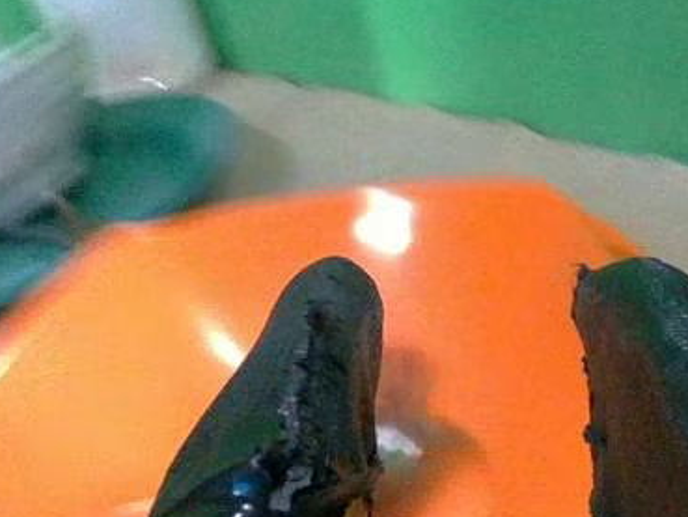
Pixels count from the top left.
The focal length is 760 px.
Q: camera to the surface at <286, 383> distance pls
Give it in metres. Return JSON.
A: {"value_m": 0.07}
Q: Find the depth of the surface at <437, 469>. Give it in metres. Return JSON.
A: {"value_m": 0.20}
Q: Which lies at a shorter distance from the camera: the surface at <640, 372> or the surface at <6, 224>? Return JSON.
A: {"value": "surface at <640, 372>"}
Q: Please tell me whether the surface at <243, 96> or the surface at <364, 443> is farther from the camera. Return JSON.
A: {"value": "surface at <243, 96>"}
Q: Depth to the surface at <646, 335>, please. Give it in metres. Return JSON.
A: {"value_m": 0.07}
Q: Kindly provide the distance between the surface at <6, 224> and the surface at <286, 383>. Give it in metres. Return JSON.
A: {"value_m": 0.38}
